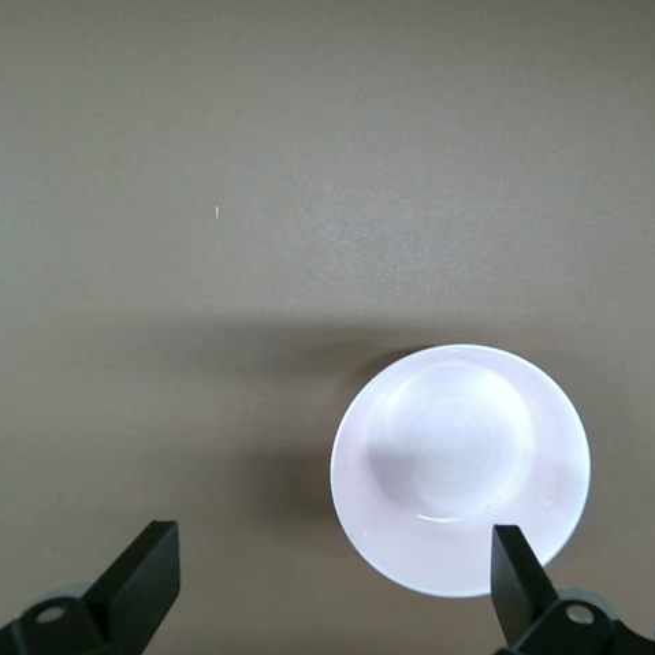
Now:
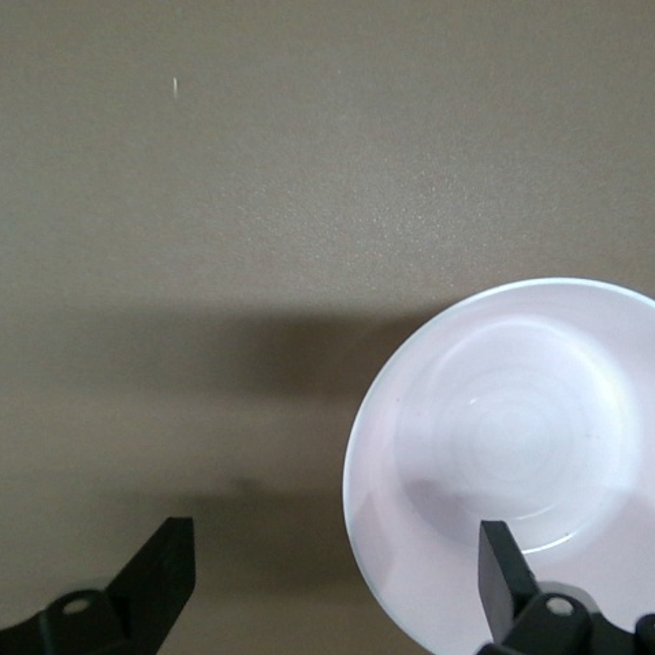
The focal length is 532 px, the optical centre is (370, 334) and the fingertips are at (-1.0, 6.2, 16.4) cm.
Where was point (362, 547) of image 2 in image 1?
[343, 509]
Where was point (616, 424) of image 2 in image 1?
[519, 431]
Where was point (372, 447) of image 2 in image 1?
[352, 447]
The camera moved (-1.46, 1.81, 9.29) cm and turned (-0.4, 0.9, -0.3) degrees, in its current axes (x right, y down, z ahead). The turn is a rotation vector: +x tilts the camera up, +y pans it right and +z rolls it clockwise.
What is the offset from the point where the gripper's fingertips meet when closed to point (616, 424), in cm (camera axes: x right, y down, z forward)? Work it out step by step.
Same point in image 1: (519, 431)
Lens distortion: small
Corrected for the turn = (519, 431) rotated by (0.4, -0.9, 0.3) degrees = (509, 428)
Disparity in x = 509 - 616 = -107 px
Pixels from centre = 509 - 370 = 139 px
Depth = (focal length × move right - pixels from centre × move ahead) / disparity = (532 × (-1.46) - 139 × 9.29) / (-107) = (-776.72 - 1291.31) / (-107) = -2068.03 / (-107) = 19.3 cm
Right of the camera = (x - centre x) × depth / focal length = (616 - 370) × 19.3 / 532 = 8.9 cm
Down from the camera = (y - centre y) × depth / focal length = (424 - 334) × 19.3 / 532 = 3.3 cm
Offset = (right, down, depth) - fingertips = (8.9, 3.3, 19.3) - (-1.0, 6.2, 16.4) = (9.9, -2.9, 2.9) cm
Would closing now pinch that exact spot? no
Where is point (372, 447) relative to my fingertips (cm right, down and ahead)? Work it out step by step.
Same point in image 1: (352, 447)
Lens distortion: small
Corrected for the turn = (352, 447) rotated by (0.4, -0.9, 0.3) degrees = (343, 443)
Disparity in x = 343 - 372 = -29 px
Pixels from centre = 343 - 370 = -27 px
Depth = (focal length × move right - pixels from centre × move ahead) / disparity = (532 × (-1.46) - (-27) × 9.29) / (-29) = (-776.72 - (-250.83)) / (-29) = -525.89 / (-29) = 18.1 cm
Right of the camera = (x - centre x) × depth / focal length = (372 - 370) × 18.1 / 532 = 0.1 cm
Down from the camera = (y - centre y) × depth / focal length = (447 - 334) × 18.1 / 532 = 3.8 cm
Offset = (right, down, depth) - fingertips = (0.1, 3.8, 18.1) - (-1.0, 6.2, 16.4) = (1.1, -2.4, 1.7) cm
Would closing now pinch that exact spot? no
